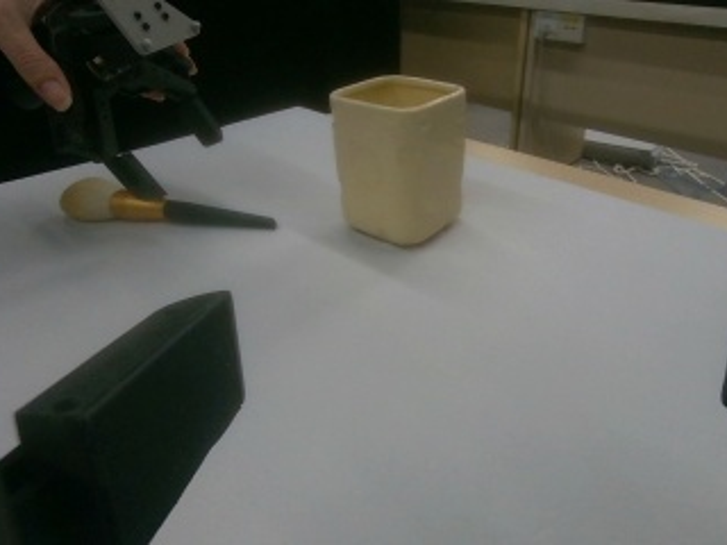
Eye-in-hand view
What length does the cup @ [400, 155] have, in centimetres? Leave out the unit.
13.7
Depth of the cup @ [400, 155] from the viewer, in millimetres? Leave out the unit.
337
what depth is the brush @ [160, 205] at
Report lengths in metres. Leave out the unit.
0.406
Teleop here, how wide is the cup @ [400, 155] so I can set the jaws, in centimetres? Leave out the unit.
9.4
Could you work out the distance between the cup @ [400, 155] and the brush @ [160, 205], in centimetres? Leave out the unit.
21.7
